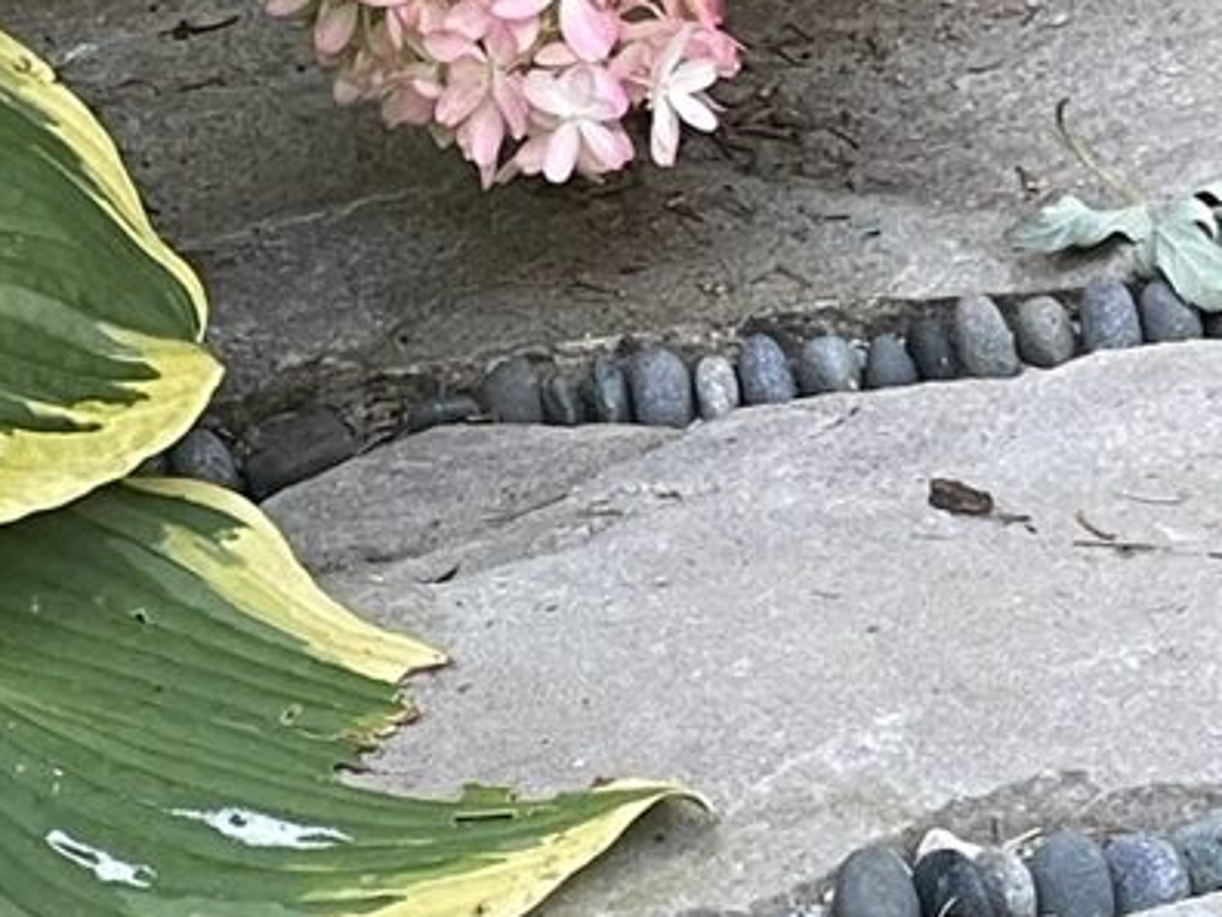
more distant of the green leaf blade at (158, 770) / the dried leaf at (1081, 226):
The dried leaf.
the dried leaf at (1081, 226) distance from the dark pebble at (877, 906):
0.49 m.
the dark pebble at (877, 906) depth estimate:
1.24 m.
